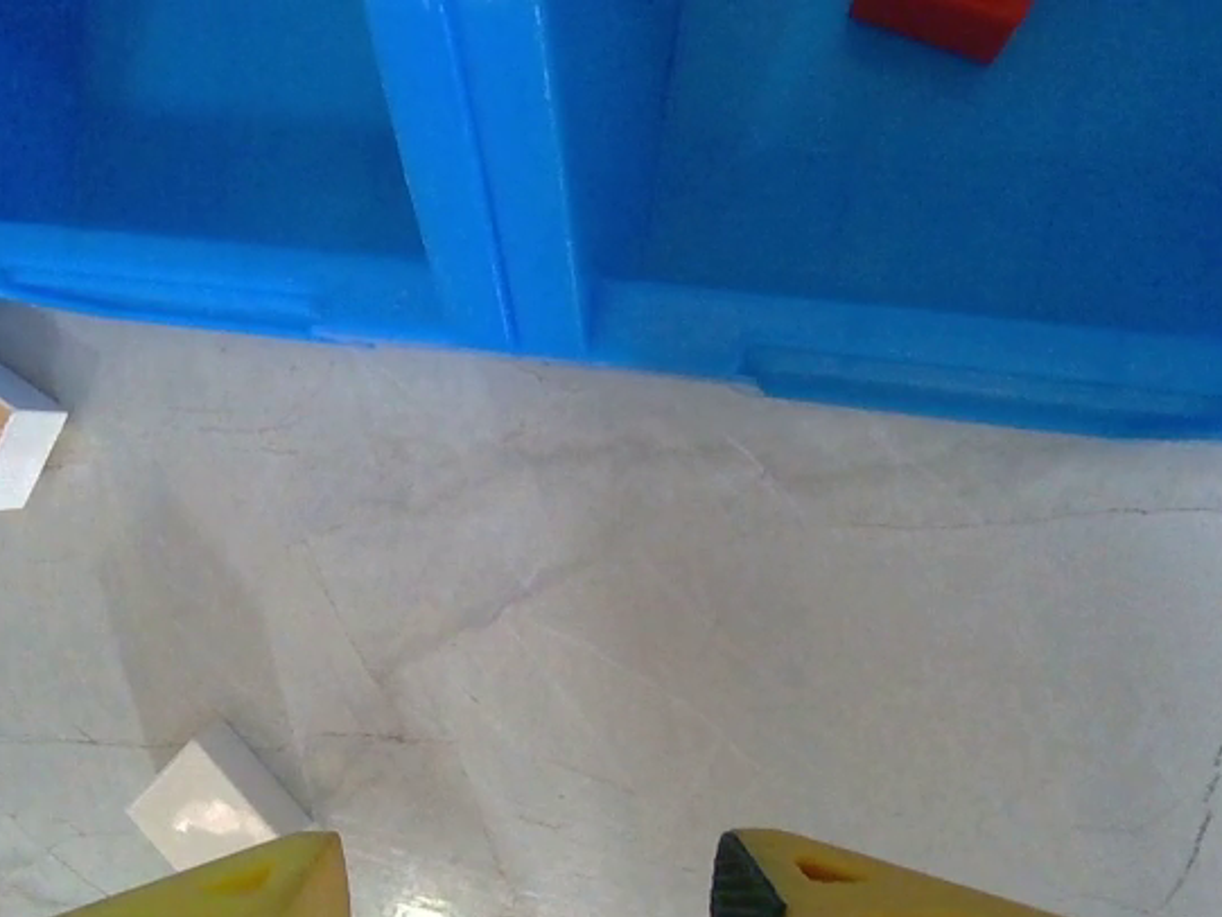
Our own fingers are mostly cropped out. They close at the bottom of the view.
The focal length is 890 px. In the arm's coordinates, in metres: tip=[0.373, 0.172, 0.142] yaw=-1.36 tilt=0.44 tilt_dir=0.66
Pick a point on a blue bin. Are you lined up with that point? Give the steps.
Blue bin: at (807, 204)
Where the gripper would land: (634, 652)
Gap right in the picture ~ 0.039 m
Gap up in the picture ~ 0.102 m
Picture right, in the arm's axes = (cos(yaw), sin(yaw)) = (cos(-1.36), sin(-1.36)) = (0.209, -0.978)
Picture up, in the arm's axes = (-sin(yaw), cos(yaw)) = (0.978, 0.209)
Move = gap right * picture right + gap up * picture up = 0.039 * (0.209, -0.978) + 0.102 * (0.978, 0.209) = (0.108, -0.017) m
New position = tip + move = (0.373, 0.172) + (0.108, -0.017) = (0.481, 0.155) m
Distance to move = sqrt(0.108**2 + (-0.017)**2) = 0.109 m
Lined up (within 0.02 m)? 0.109 >= 0.02, so no
